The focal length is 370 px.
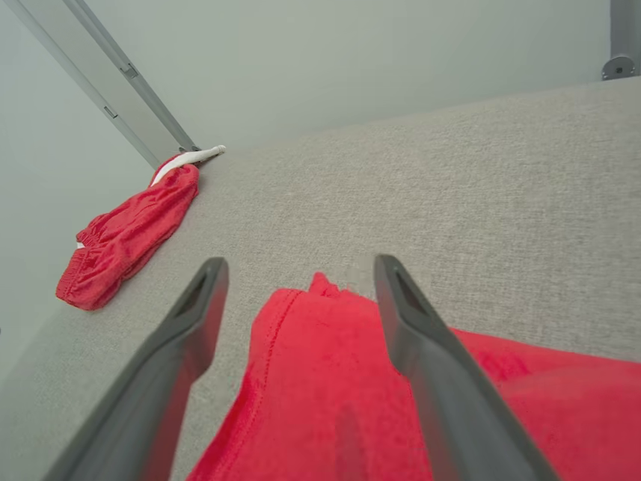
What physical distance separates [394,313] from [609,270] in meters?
0.157

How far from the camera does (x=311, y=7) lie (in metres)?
0.622

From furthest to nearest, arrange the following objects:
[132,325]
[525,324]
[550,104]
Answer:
[132,325] → [550,104] → [525,324]

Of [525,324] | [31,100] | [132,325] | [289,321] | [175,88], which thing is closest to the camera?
[525,324]

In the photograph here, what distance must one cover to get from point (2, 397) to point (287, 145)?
0.467 meters

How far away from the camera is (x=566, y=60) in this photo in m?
0.536

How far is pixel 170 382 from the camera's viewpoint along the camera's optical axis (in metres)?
0.068

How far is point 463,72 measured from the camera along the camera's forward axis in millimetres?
608

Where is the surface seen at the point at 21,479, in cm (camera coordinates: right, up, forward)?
(-26.9, -21.7, 30.1)

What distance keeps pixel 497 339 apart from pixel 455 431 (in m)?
0.138

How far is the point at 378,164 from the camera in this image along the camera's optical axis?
338 mm

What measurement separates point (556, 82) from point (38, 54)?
102.6cm

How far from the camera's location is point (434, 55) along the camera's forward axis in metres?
0.605

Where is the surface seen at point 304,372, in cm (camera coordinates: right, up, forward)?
(-0.9, -7.3, 20.5)

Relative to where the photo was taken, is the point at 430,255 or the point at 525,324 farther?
the point at 430,255

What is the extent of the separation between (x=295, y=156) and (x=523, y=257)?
0.286m

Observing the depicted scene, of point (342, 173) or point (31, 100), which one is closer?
point (342, 173)

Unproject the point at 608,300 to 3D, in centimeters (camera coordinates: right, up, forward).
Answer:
(13.2, -2.8, 17.9)

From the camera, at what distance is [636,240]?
192mm

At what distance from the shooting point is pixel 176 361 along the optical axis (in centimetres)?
7.2

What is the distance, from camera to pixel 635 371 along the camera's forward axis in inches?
5.97

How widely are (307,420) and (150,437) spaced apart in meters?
0.143

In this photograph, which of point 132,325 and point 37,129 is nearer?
point 132,325
